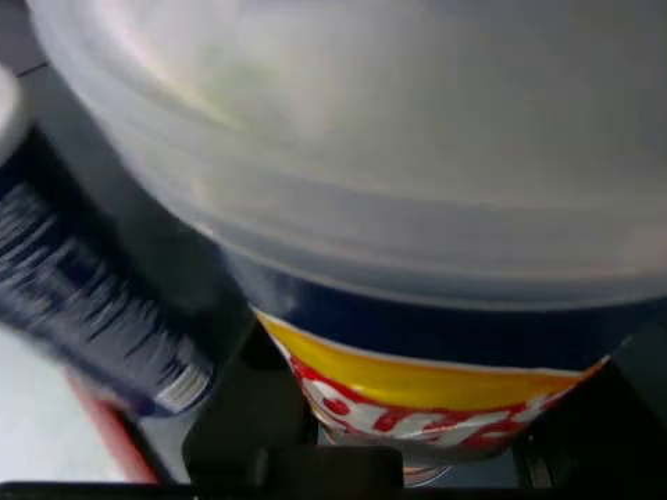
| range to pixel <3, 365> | 33.3 centimeters |
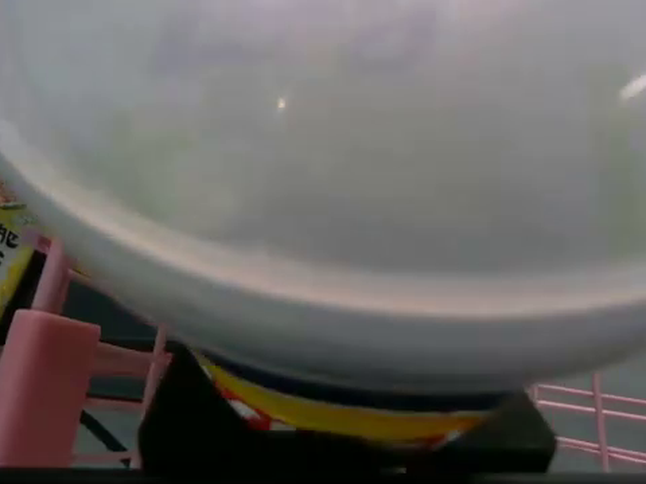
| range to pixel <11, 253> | 39.5 centimeters |
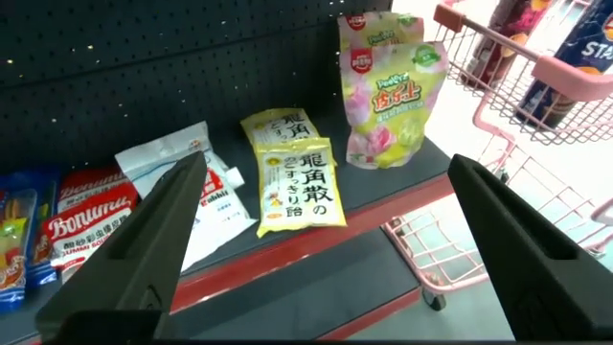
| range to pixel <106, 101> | 49.9 centimeters |
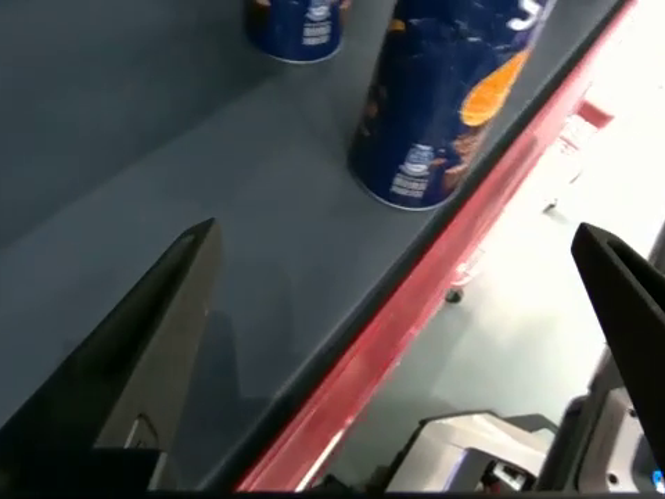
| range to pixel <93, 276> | 20.1 centimeters |
